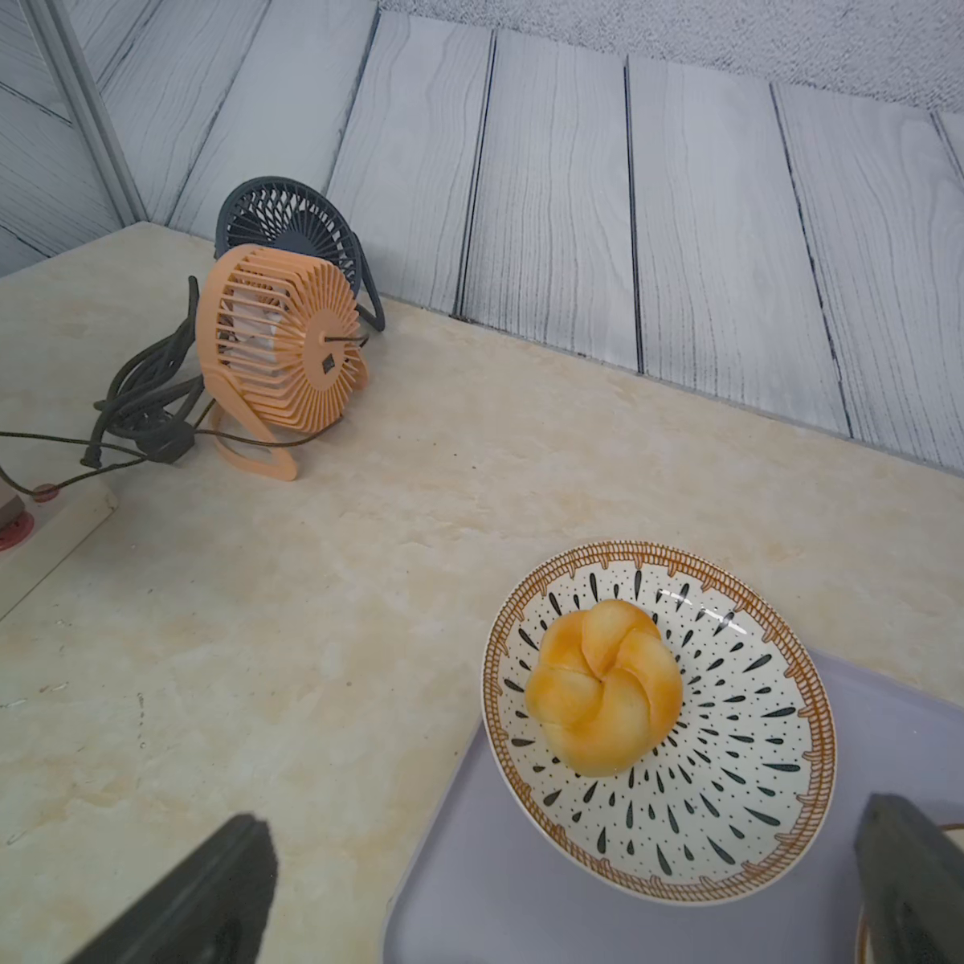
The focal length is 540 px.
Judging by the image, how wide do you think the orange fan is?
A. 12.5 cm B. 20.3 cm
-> A. 12.5 cm
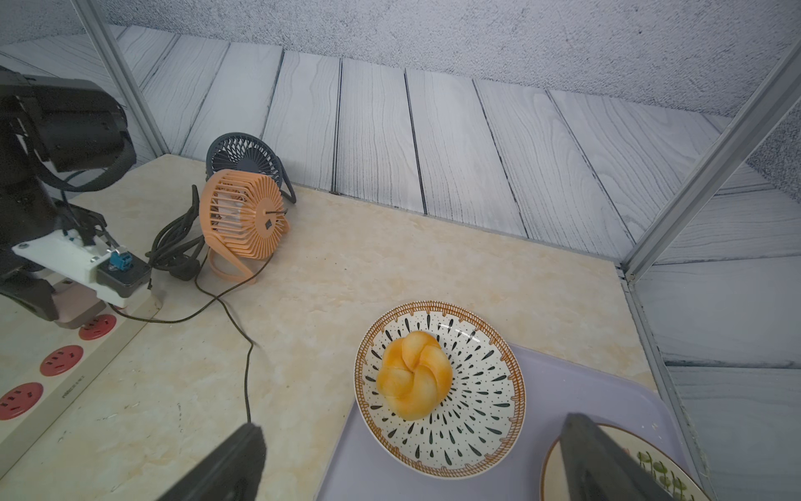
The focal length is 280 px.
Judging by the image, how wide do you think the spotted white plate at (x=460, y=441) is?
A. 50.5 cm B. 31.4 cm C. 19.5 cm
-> C. 19.5 cm
